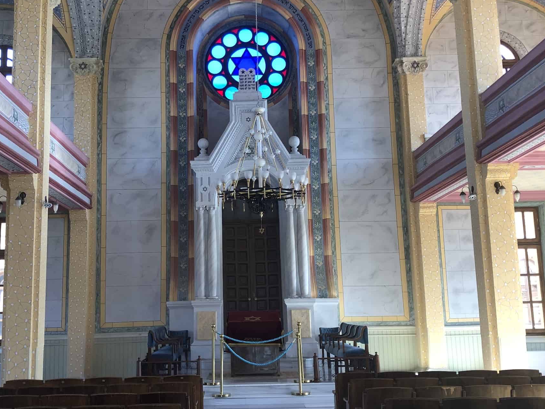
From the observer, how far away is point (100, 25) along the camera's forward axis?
15.6 m

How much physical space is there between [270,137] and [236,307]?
4.57 metres

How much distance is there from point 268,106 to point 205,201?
3705mm

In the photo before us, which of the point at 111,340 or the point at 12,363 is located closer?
the point at 12,363

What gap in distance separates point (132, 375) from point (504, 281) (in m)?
9.03

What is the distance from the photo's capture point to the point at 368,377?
8.09 m

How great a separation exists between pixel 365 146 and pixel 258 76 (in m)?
3.62

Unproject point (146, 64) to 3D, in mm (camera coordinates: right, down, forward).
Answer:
(-3305, -3658, 16387)

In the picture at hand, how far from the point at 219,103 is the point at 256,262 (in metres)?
4.42

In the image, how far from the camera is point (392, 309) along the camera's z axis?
619 inches

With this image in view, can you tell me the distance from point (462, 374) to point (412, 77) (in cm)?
951

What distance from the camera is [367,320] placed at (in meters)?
15.6

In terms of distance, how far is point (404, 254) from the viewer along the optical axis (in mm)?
15922

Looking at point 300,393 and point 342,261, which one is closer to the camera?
point 300,393

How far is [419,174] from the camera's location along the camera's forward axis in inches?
615

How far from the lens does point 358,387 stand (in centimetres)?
723

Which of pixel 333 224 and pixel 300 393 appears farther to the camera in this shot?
pixel 333 224

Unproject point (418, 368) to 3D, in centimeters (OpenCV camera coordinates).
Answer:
(347, 391, 1536)

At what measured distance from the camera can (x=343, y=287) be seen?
51.5 ft

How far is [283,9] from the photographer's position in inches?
664

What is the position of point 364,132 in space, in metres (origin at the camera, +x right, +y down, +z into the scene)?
(2.35, -1.85, 16.40)
